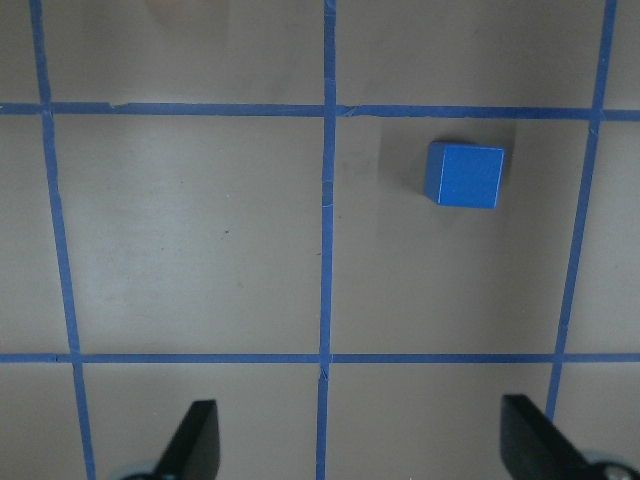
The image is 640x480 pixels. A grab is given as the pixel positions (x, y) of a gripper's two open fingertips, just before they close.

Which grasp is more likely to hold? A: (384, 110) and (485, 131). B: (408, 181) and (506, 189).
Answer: B

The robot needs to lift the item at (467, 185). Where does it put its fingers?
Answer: [[457, 218], [459, 126]]

